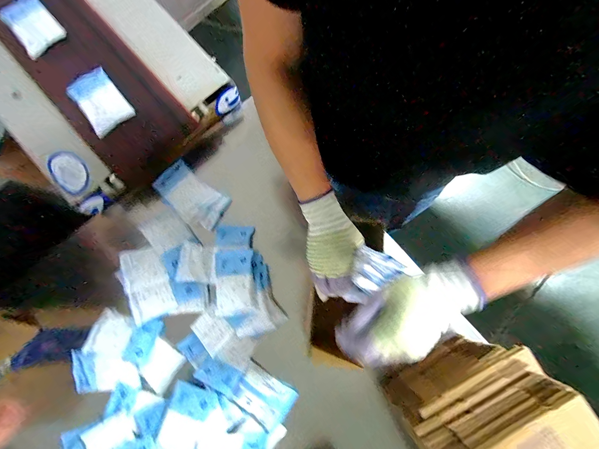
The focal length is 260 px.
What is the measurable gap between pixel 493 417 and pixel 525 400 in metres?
0.056

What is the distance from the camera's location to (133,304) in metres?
0.536

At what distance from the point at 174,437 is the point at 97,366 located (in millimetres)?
221

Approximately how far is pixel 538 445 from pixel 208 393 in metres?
0.550

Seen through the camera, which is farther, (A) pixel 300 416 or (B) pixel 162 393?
(A) pixel 300 416

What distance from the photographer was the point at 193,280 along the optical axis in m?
0.567

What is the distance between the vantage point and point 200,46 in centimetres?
49.7

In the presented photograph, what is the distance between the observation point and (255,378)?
55.2 centimetres

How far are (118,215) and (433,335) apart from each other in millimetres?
754

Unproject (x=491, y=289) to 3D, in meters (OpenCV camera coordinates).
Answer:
(0.210, 0.071, 0.282)

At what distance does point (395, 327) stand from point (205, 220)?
45.6 centimetres

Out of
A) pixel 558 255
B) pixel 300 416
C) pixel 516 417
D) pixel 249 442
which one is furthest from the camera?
pixel 300 416

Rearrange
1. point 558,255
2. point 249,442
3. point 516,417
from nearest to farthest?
point 558,255, point 516,417, point 249,442

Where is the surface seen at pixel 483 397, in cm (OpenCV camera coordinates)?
(30.1, 28.1, 42.0)

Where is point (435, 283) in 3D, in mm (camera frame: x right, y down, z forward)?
(146, 63, 277)

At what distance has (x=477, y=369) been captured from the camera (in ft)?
1.510

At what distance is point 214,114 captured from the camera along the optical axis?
24.54 inches

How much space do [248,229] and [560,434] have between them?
605 millimetres

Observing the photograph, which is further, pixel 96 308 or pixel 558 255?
pixel 96 308

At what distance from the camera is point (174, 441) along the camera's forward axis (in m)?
0.518

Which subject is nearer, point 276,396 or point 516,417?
point 516,417

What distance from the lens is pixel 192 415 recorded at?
52.6 cm

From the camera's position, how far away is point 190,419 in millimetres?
526
